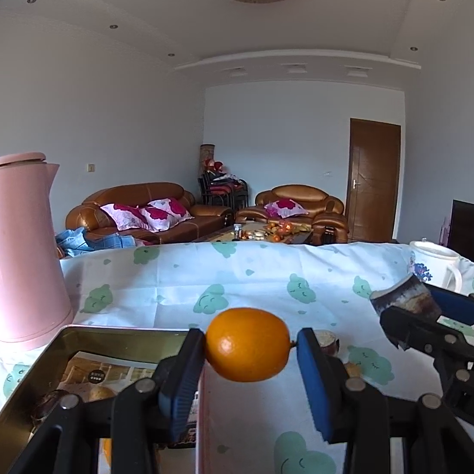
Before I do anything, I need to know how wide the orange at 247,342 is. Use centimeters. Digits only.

3.7

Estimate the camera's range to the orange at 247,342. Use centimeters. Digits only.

10.5

